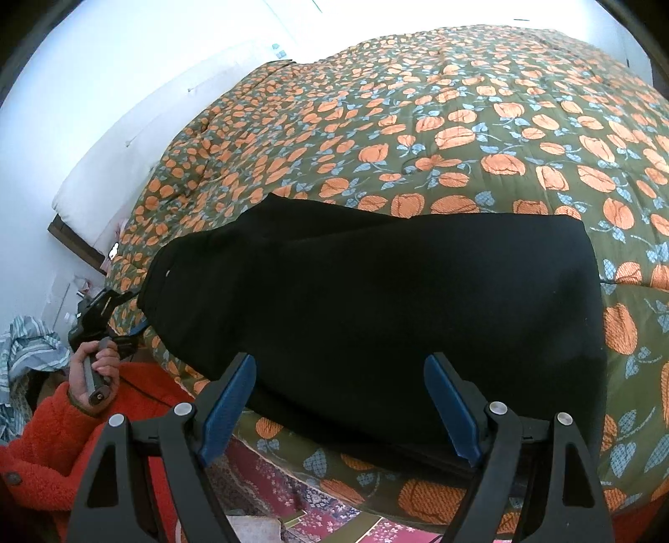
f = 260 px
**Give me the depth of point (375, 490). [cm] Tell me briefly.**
It's 10.9 centimetres away.

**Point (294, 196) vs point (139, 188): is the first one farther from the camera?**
no

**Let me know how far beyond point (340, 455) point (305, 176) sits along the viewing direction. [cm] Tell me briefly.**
Point (305, 176) is 24.2 centimetres farther back.

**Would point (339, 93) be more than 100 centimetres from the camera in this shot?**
no

